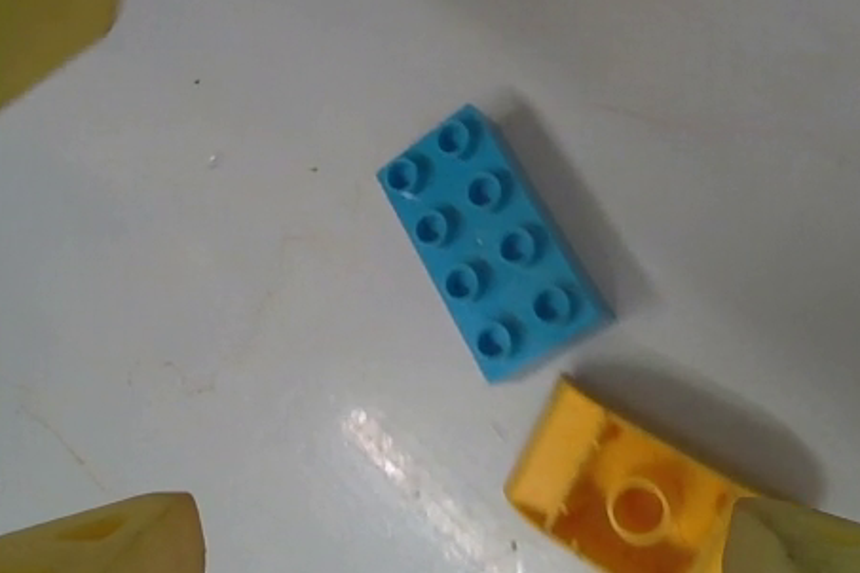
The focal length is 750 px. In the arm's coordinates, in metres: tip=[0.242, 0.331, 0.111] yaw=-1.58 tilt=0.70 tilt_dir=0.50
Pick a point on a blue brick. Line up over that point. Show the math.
Blue brick: pixel (496, 240)
Spot straight below the gripper: (594, 462)
Offset right in the picture ≈ -0.022 m
Offset up in the picture ≈ 0.051 m
Picture right, in the arm's axes = (cos(yaw), sin(yaw)) = (cos(-1.58), sin(-1.58)) = (-0.009, -1.000)
Picture up, in the arm's axes = (-sin(yaw), cos(yaw)) = (1.000, -0.009)
Move = offset right · picture right + offset up · picture up = -0.022 · (-0.009, -1.000) + 0.051 · (1.000, -0.009) = (0.051, 0.022) m
New position = tip + move = (0.242, 0.331) + (0.051, 0.022) = (0.293, 0.353) m
Length of the move = √(0.051² + 0.022²) = 0.056 m
Lined up before the move (within 0.02 m)? 0.056 ≥ 0.02, so no
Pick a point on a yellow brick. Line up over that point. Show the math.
Yellow brick: pixel (640, 503)
Spot straight below the gripper: (594, 462)
Offset right in the picture ≈ 0.009 m
Offset up in the picture ≈ -0.008 m
Picture right, in the arm's axes = (cos(yaw), sin(yaw)) = (cos(-1.58), sin(-1.58)) = (-0.009, -1.000)
Picture up, in the arm's axes = (-sin(yaw), cos(yaw)) = (1.000, -0.009)
Move = offset right · picture right + offset up · picture up = 0.009 · (-0.009, -1.000) + (-0.008) · (1.000, -0.009) = (-0.008, -0.009) m
New position = tip + move = (0.242, 0.331) + (-0.008, -0.009) = (0.234, 0.322) m
Length of the move = √((-0.008)² + (-0.009)²) = 0.012 m
Lined up before the move (within 0.02 m)? 0.012 < 0.02, so yes
